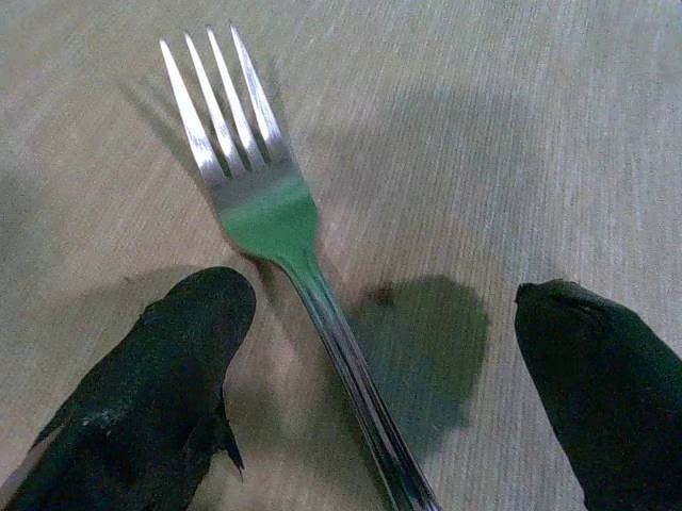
[request] I'm trying to tell which is farther from the camera, the spot at column 575, row 419 or the spot at column 85, row 235.
[reply] spot at column 85, row 235
[request] What's the length of the vector from the spot at column 575, row 419 to the spot at column 352, row 240, in mm?
[reply] 68
[request] What's the range from the camera to the spot at column 529, row 430, in mm?
[reply] 107
[request] Need depth of the spot at column 621, row 346 from the camera. I need it in mm.
[reply] 68
[request] How far away from the viewer does the spot at column 352, row 240 sit, in mm?
[reply] 122
[request] Between the spot at column 43, row 198 and the spot at column 36, row 359, what's the distance, in mm?
[reply] 43
[request] What depth would a depth sensor at the camera report for the spot at column 43, row 198, in mm?
[reply] 115
[request] The spot at column 36, row 359 closer than 50 millimeters to the lens?
[reply] no
